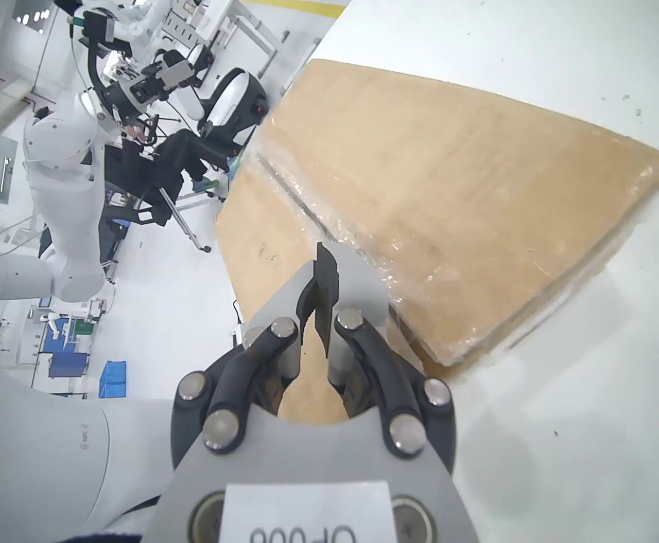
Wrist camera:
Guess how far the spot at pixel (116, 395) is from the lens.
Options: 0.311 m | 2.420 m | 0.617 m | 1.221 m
2.420 m
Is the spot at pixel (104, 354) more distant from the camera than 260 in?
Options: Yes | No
No
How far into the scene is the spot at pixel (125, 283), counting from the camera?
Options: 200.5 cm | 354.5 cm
354.5 cm
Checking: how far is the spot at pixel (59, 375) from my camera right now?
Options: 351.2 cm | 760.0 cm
351.2 cm
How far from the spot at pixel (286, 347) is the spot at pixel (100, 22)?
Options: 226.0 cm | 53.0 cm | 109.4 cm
53.0 cm
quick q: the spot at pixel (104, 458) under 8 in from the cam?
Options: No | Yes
No
